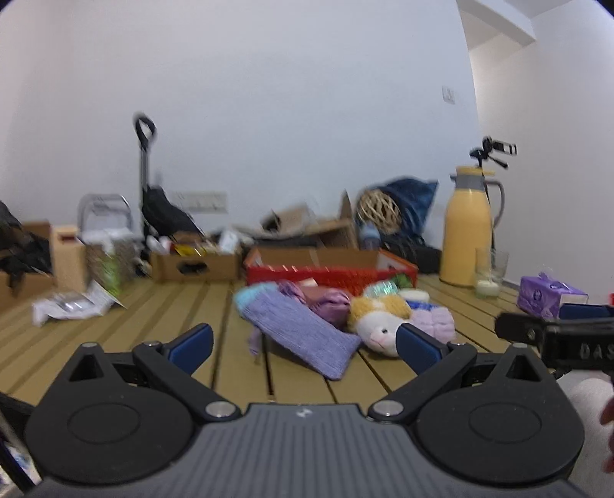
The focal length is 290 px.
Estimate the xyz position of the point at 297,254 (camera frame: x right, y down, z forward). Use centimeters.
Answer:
(-1.9, -0.3, 72.9)

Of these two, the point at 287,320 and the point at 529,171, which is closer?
the point at 287,320

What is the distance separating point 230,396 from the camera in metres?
0.246

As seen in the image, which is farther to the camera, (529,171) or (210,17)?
(529,171)

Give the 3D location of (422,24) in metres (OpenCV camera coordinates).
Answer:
(0.705, -1.395, 1.193)

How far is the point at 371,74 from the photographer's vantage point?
1209 millimetres

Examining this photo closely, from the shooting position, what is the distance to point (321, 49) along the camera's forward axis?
45.09 inches

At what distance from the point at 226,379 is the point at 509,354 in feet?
0.877

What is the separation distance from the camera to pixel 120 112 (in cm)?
102.1

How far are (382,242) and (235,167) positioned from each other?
0.703 m

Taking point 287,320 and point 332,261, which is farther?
point 332,261

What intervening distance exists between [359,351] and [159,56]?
149.0cm

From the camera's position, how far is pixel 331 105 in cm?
120.5

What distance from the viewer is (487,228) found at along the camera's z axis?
61.8 centimetres

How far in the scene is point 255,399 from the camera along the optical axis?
243 mm

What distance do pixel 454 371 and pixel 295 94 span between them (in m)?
1.345

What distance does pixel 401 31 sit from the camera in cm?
118.6
